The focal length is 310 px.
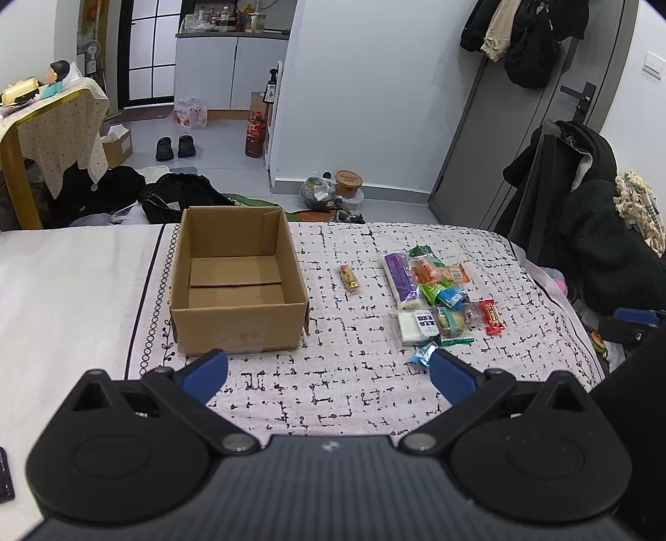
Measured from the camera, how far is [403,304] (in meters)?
0.488

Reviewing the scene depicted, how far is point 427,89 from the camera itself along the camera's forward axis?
1.281 meters

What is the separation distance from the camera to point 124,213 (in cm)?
102.4

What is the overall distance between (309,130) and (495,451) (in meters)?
1.539

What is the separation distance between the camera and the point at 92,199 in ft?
3.443

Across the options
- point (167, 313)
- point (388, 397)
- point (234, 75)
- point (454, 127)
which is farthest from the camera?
point (234, 75)

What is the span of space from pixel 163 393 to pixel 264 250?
45.4 cm

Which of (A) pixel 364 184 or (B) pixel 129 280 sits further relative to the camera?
(A) pixel 364 184

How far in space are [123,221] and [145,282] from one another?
2.497 feet

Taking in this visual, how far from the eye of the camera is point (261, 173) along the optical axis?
1659mm

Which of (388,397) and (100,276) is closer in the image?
(388,397)

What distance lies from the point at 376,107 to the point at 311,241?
1.106 metres

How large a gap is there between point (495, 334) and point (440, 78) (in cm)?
134.3

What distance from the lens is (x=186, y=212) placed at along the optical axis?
42.5cm

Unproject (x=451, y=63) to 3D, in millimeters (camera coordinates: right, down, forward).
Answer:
(599, -1058, 1173)

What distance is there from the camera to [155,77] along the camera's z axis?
2145 millimetres

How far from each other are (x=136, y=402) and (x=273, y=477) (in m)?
0.057

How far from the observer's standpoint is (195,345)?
34.2cm

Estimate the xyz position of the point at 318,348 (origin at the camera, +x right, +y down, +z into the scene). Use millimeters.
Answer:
(-17, 97, 422)

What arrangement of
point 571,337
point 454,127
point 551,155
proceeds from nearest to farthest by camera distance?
point 571,337 < point 551,155 < point 454,127

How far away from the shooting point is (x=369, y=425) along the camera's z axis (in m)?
0.345

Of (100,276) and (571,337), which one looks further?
(571,337)

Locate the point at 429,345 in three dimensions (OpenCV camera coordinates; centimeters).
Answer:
(14.0, 9.5, 41.6)
